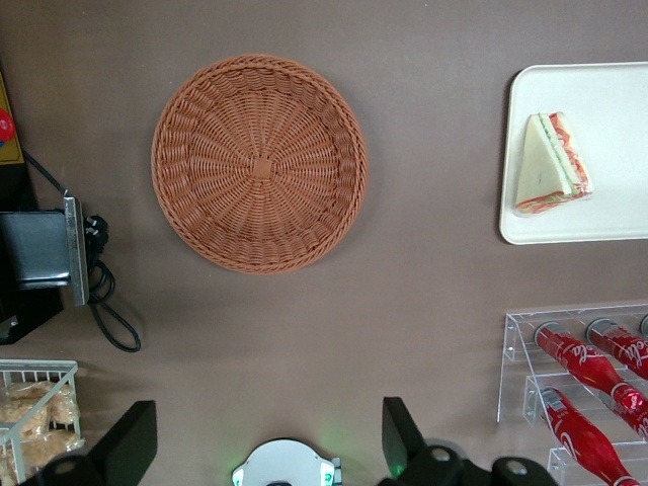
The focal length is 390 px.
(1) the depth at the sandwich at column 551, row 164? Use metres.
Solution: It's roughly 0.534 metres from the lens.
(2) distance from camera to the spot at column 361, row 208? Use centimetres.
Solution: About 60.8 centimetres.
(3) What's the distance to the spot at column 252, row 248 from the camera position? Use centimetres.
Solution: It's 58.1 centimetres away.
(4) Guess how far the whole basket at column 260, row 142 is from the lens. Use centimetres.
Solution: I'd say 56.2 centimetres.
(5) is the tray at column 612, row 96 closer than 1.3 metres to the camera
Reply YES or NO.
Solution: YES.
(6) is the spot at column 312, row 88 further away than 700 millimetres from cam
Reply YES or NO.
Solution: NO.
